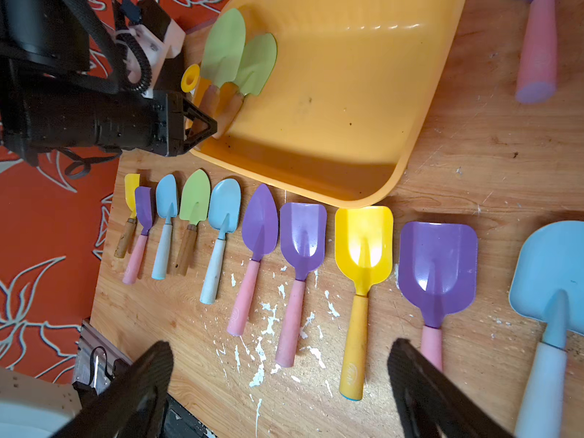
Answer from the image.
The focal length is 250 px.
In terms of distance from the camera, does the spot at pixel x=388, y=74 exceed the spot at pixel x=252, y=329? No.
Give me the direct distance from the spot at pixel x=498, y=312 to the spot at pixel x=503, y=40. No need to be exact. 26 cm.
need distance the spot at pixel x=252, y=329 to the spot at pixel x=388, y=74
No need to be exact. 39 cm.
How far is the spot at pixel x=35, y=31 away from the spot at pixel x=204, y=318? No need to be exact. 40 cm.
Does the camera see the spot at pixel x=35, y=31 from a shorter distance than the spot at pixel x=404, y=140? Yes.
